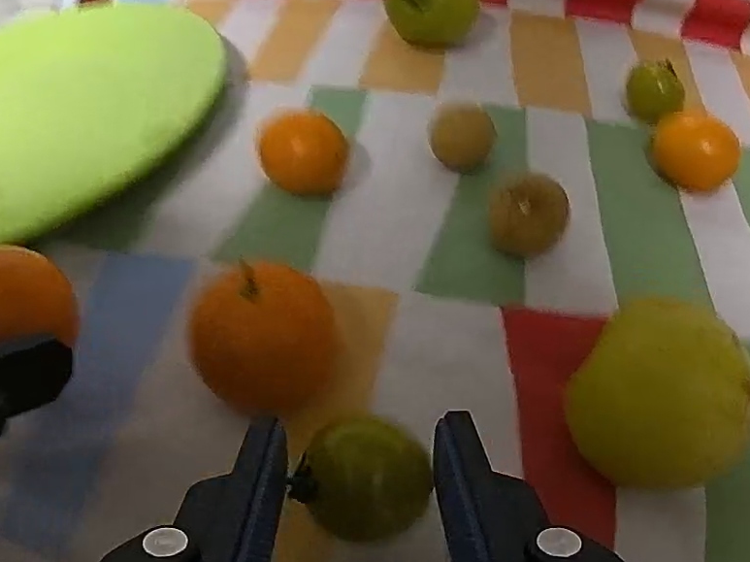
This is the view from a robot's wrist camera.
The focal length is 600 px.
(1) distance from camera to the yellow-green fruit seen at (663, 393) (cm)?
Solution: Approx. 11.8 centimeters.
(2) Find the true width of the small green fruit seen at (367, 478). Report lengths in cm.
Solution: Approx. 2.8 centimeters.
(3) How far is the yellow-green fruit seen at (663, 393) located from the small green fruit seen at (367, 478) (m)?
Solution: Approx. 0.067 meters.
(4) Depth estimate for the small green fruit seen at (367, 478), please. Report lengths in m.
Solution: Approx. 0.111 meters.
